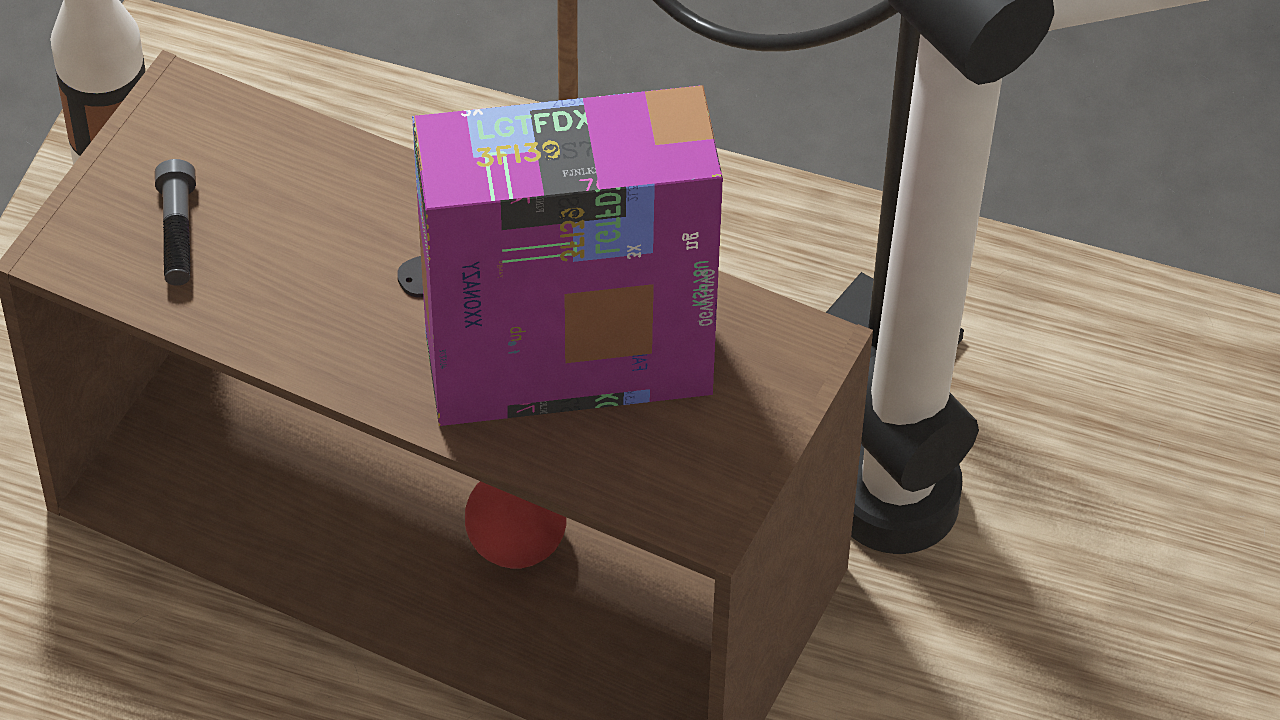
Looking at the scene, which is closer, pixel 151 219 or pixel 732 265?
pixel 151 219

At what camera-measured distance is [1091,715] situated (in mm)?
2227

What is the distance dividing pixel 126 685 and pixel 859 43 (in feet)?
5.63

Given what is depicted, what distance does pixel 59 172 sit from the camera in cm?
248.4

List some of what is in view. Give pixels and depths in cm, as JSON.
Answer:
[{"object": "box", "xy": [569, 253], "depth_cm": 192.7}]

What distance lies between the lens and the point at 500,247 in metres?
1.91

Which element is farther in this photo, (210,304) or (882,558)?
(882,558)

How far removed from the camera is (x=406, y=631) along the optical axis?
224.7 centimetres

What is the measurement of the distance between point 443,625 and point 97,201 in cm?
35.4

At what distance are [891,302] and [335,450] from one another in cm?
41.8

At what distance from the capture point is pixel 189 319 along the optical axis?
208.4cm

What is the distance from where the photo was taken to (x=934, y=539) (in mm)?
2293

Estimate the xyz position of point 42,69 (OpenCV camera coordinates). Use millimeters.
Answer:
(-634, -308, 3726)

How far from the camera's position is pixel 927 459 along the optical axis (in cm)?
222.1

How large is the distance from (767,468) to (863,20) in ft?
1.00

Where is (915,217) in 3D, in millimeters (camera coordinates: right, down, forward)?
(161, -83, 2056)

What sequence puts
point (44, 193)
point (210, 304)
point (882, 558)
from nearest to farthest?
point (210, 304)
point (882, 558)
point (44, 193)

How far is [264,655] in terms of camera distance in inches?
88.45
